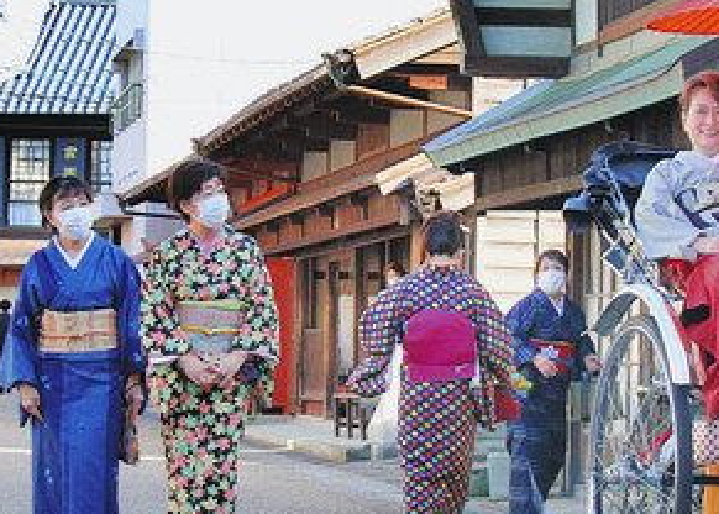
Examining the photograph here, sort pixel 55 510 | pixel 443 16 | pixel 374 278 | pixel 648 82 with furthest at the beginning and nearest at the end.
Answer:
pixel 374 278 > pixel 443 16 > pixel 648 82 > pixel 55 510

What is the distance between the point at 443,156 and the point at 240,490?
3780 mm

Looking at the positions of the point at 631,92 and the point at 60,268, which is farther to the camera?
the point at 631,92

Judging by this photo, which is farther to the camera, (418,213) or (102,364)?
(418,213)

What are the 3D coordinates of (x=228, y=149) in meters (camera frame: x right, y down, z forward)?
(-2.01, -1.66, 34.69)

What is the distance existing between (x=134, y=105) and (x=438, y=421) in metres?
34.9

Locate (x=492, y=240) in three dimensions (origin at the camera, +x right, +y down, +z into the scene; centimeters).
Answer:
(130, -16, 2189)

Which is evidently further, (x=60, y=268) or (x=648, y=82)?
(x=648, y=82)

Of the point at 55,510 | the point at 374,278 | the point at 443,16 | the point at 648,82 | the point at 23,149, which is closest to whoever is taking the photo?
the point at 55,510

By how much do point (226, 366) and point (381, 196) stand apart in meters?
17.4

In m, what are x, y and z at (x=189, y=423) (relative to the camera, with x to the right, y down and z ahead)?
(-0.77, 0.75, 10.23)

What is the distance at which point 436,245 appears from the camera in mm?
12320

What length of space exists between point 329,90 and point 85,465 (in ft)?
54.6

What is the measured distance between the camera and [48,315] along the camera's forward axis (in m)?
10.2

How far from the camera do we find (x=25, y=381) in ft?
33.0

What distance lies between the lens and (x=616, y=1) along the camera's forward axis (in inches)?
730

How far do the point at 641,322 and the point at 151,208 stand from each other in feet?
121

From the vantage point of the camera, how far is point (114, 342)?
1013cm

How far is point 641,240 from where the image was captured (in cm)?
880

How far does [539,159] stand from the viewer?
19658 millimetres

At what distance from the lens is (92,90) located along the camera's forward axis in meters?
56.7

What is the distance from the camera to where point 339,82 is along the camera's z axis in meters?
23.8

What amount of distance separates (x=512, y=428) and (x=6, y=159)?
44922 mm
